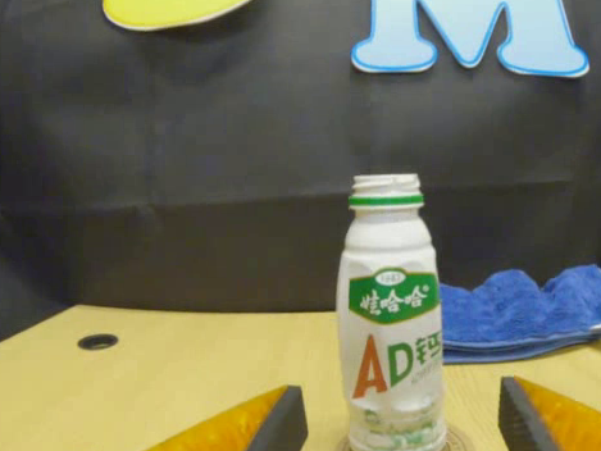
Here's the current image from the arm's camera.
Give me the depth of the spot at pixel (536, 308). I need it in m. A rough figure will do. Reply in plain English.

From where the picture was taken, the spot at pixel (536, 308) is about 0.40 metres away.

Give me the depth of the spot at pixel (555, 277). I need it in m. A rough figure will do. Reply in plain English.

From where the picture was taken, the spot at pixel (555, 277) is about 0.51 metres away.

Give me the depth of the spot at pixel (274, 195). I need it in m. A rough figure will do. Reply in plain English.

From where the picture was taken, the spot at pixel (274, 195) is about 0.56 metres away.

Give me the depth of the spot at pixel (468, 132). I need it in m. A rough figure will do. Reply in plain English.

From where the picture was taken, the spot at pixel (468, 132) is about 0.52 metres away.

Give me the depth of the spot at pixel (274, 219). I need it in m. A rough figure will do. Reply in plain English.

From where the picture was taken, the spot at pixel (274, 219) is about 0.57 metres away.

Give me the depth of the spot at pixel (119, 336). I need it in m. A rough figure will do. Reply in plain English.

From where the picture was taken, the spot at pixel (119, 336) is about 0.52 metres away.

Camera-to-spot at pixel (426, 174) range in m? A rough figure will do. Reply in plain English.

From the lens, the spot at pixel (426, 174) is about 0.53 metres away.

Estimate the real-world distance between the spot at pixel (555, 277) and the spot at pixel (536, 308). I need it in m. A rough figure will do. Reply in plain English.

Taking depth into account, the spot at pixel (555, 277) and the spot at pixel (536, 308) are 0.15 metres apart.

